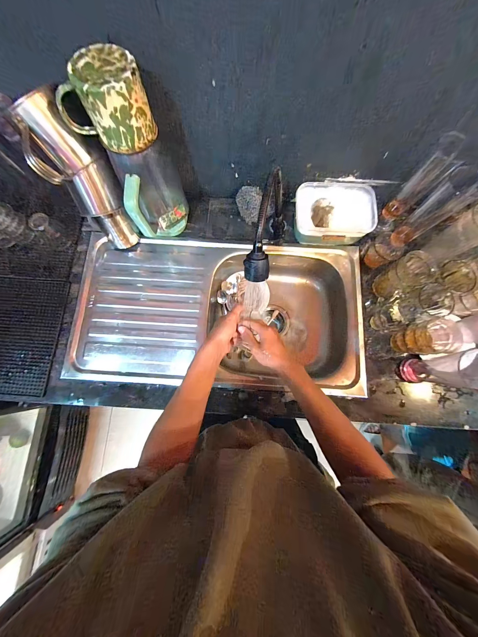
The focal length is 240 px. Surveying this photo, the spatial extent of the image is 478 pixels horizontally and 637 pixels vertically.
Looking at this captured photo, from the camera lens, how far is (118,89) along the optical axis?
343mm

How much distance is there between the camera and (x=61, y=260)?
694 millimetres

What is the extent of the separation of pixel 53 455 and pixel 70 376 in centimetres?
84.3

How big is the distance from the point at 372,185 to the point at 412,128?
148mm

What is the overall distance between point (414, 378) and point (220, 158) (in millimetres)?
714

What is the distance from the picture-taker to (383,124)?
0.488 metres

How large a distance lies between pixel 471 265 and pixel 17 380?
55.87 inches

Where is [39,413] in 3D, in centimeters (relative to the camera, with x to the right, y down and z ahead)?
(-89.4, 42.7, 106.5)

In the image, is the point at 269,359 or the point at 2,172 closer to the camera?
the point at 269,359

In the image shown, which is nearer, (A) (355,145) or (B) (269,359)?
(B) (269,359)

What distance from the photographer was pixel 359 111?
0.473 metres

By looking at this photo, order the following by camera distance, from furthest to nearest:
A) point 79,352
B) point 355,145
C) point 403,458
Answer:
point 403,458, point 79,352, point 355,145

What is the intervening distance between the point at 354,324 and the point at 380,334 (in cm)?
7.4

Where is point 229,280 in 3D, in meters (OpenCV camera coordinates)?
(-0.031, -0.119, 0.740)

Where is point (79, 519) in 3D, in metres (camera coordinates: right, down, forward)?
(-0.174, 0.219, 0.257)

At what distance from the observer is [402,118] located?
0.473 meters

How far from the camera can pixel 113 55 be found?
35.7cm

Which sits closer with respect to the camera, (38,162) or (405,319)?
(38,162)

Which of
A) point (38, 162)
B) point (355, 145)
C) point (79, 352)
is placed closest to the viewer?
point (38, 162)

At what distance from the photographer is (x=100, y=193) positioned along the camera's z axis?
0.525m

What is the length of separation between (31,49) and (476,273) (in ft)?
3.664

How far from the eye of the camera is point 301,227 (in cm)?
61.7

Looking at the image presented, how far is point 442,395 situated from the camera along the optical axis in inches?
22.90
